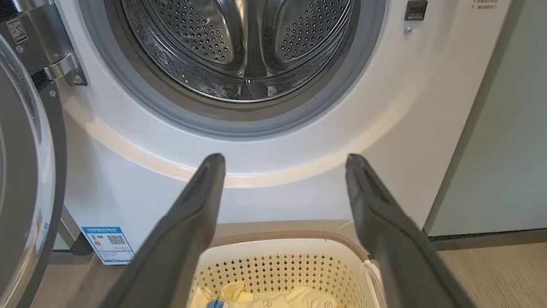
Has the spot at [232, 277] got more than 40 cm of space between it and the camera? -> Yes
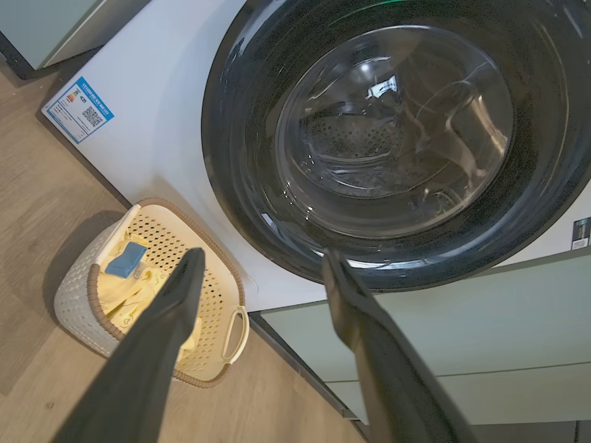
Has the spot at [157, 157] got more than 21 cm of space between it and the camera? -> Yes
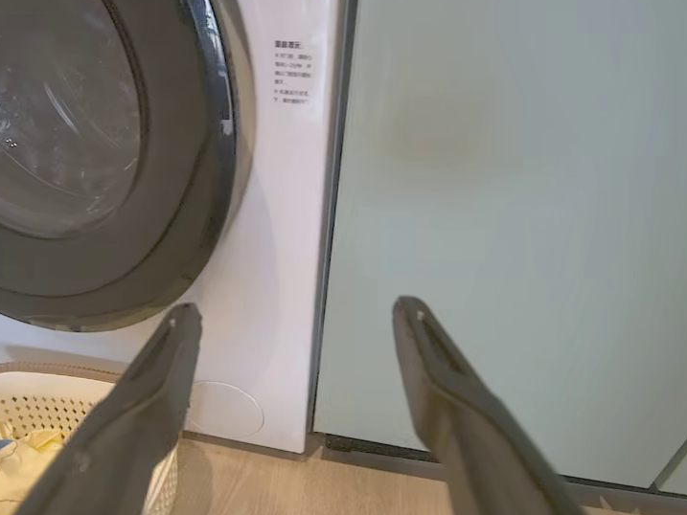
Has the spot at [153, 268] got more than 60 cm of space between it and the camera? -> No
